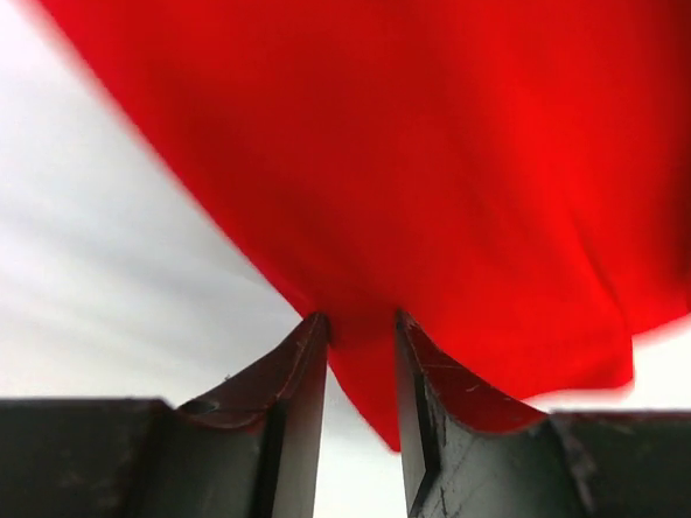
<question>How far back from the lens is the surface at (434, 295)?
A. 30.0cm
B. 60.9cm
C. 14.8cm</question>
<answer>C</answer>
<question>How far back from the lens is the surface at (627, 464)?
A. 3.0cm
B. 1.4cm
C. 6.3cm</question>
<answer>A</answer>
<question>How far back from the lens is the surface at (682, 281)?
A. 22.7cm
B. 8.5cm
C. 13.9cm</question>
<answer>C</answer>
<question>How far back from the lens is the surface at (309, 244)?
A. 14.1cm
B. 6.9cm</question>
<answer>A</answer>
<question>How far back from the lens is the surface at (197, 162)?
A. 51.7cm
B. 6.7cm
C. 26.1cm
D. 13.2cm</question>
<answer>D</answer>
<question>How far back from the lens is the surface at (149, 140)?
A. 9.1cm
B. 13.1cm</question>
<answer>B</answer>
